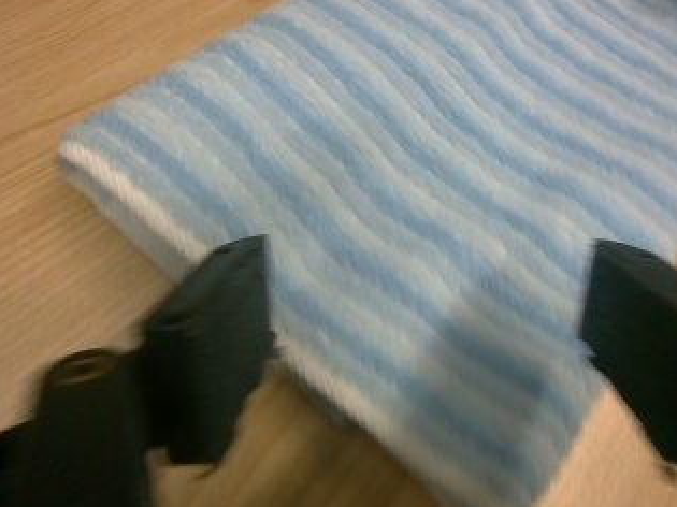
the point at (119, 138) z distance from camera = 11.3 cm
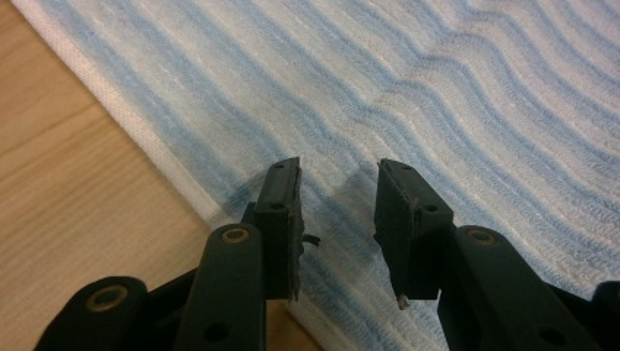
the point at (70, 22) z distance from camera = 12.8 cm
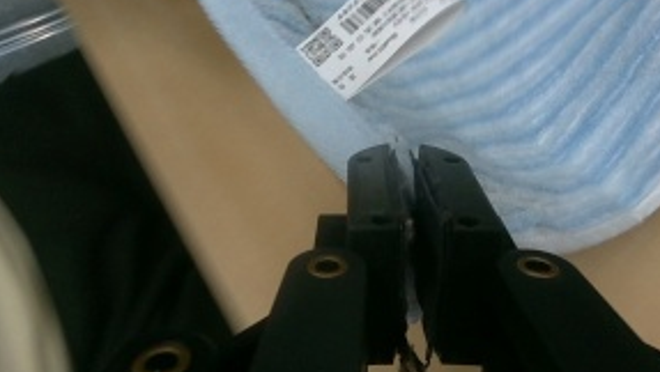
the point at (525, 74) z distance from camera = 26.5 cm
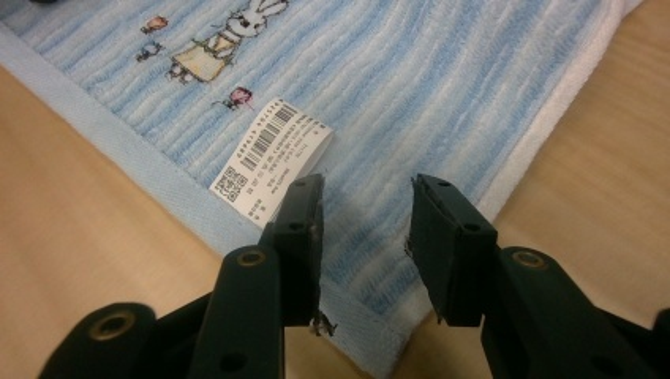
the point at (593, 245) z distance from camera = 10.8 cm
